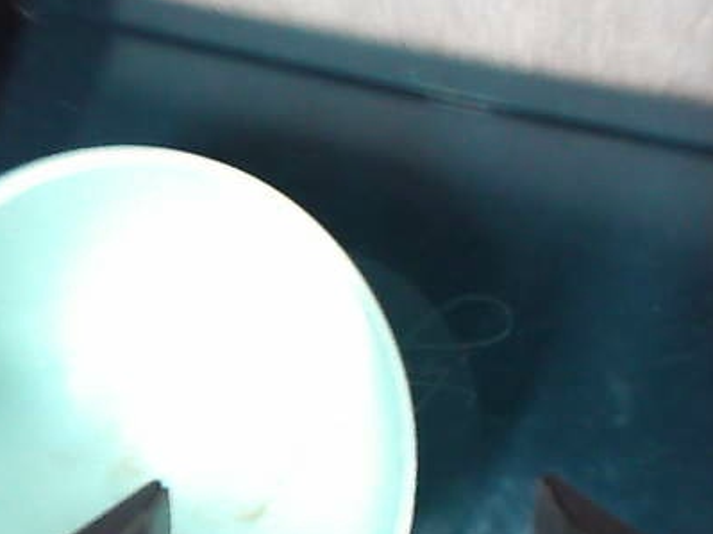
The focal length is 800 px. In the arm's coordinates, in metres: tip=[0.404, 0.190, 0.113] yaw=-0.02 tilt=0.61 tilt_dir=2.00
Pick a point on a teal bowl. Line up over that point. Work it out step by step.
Teal bowl: at (122, 318)
Spot straight below the gripper: (391, 497)
Offset right in the picture: about -0.081 m
Offset up in the picture: about 0.041 m
Picture right, in the arm's axes = (cos(yaw), sin(yaw)) = (cos(-0.02), sin(-0.02)) = (1.000, -0.020)
Picture up, in the arm's axes = (-sin(yaw), cos(yaw)) = (0.020, 1.000)
Move = offset right * picture right + offset up * picture up = -0.081 * (1.000, -0.020) + 0.041 * (0.020, 1.000) = (-0.080, 0.043) m
New position = tip + move = (0.404, 0.190) + (-0.080, 0.043) = (0.324, 0.233) m
Length of the move = sqrt((-0.080)^2 + 0.043^2) = 0.091 m
Lined up before moving (within 0.02 m)? 0.091 >= 0.02, so no
